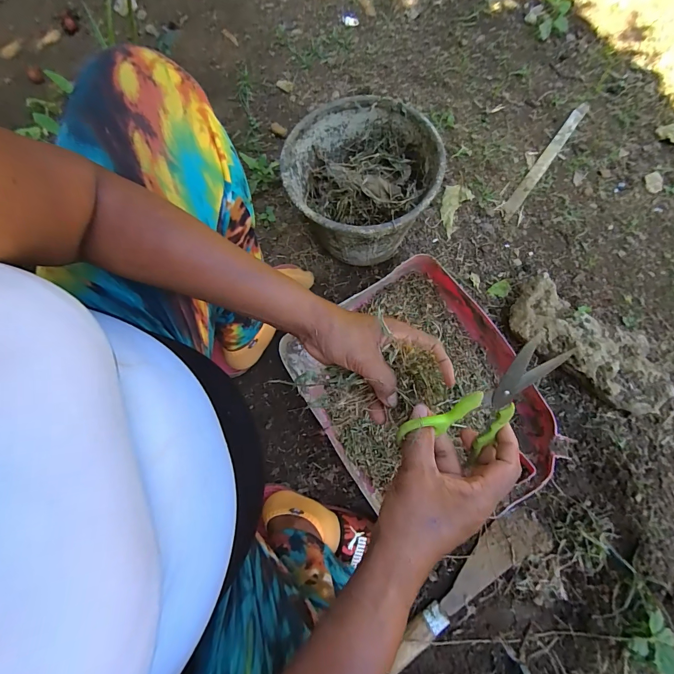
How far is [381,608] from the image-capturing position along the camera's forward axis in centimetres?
24.0

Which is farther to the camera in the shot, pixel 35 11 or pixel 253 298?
pixel 35 11

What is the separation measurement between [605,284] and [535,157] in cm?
36.4

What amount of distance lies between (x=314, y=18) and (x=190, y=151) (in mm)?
946

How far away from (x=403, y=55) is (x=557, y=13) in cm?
52.8

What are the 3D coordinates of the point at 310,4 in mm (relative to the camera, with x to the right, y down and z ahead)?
(-72, -946, 965)

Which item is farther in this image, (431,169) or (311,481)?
(311,481)

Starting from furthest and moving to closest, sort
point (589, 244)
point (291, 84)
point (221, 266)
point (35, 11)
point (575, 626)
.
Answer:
point (35, 11) → point (291, 84) → point (589, 244) → point (575, 626) → point (221, 266)

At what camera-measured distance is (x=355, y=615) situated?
24.2 cm

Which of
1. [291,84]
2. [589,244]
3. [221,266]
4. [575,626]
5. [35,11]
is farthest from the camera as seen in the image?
[35,11]

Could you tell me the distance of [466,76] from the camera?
3.043 ft

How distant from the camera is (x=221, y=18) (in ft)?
3.212

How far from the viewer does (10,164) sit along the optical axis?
22.7 centimetres

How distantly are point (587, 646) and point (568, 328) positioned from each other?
505mm

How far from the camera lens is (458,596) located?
57.6cm

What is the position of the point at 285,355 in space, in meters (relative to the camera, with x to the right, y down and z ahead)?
(-0.091, 0.031, 0.652)

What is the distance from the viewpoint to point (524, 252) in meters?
0.760

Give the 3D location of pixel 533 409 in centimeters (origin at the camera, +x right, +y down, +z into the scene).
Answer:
(36.1, 13.0, 63.8)

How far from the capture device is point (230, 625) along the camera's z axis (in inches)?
12.97

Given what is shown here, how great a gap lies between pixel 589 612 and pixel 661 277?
688 mm

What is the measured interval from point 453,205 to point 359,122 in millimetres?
285

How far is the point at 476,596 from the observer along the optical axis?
574 mm
